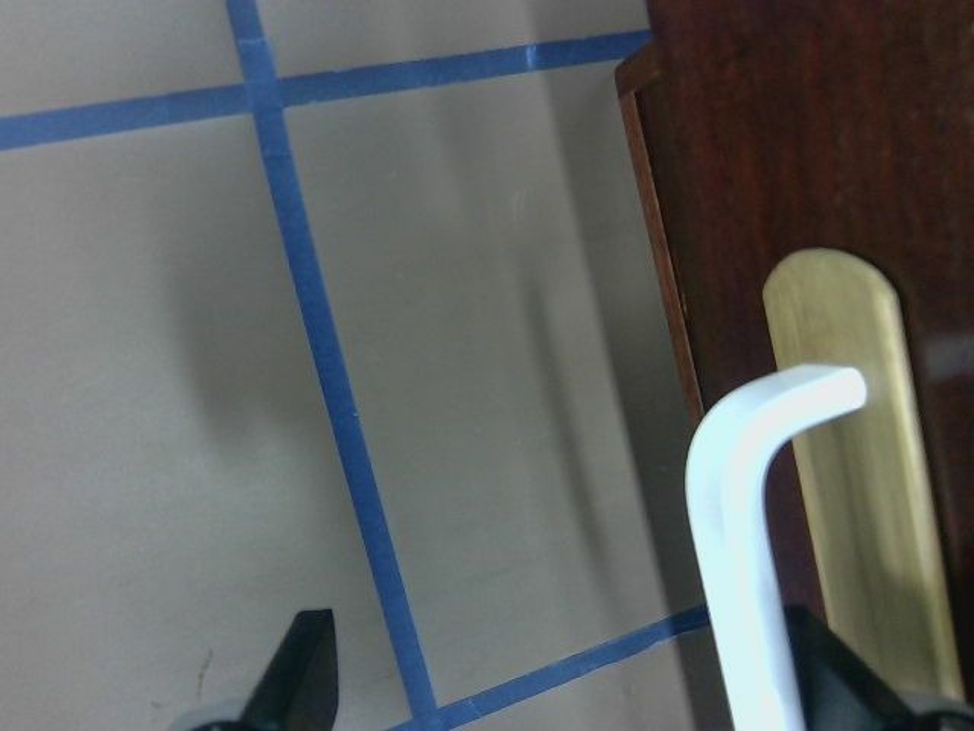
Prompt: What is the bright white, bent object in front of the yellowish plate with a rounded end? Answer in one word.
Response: Handle

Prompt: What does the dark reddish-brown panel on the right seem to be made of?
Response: Wood, or a wood-look material

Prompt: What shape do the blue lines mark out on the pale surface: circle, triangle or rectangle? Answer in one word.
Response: Rectangle

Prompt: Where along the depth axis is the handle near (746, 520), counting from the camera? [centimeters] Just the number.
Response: 13.4

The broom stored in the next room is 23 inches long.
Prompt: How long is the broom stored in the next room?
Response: 23 inches

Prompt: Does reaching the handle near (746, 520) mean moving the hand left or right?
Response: right

